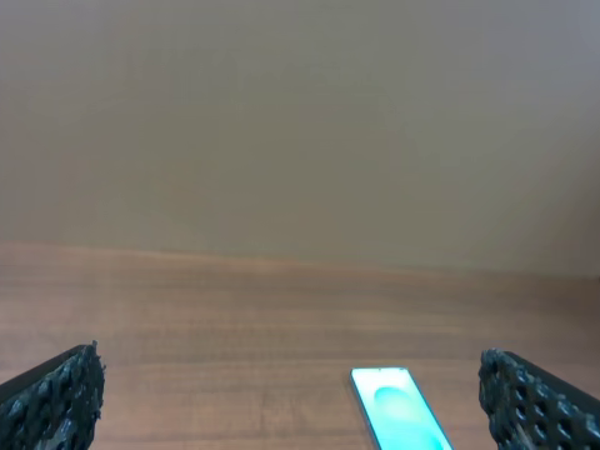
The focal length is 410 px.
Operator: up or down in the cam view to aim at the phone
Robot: Nudge it down.
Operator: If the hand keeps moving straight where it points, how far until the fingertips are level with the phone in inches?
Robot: Roughly 7.4 in ahead of the tips.
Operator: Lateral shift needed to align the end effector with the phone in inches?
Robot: Just about 3.9 in to the right.
